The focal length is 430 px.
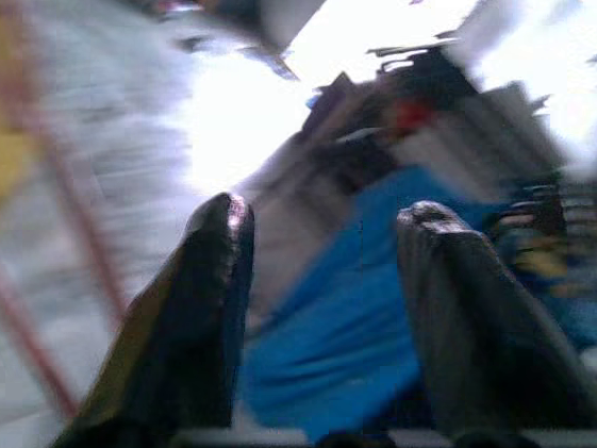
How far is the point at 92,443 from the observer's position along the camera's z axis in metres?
0.064

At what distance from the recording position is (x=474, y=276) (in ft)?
0.226

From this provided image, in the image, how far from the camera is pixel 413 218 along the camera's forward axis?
0.324 ft

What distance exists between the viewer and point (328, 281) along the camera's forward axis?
0.877 meters

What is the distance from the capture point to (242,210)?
0.309 feet

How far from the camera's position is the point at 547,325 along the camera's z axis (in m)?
0.066

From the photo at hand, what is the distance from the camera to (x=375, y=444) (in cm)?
6.5
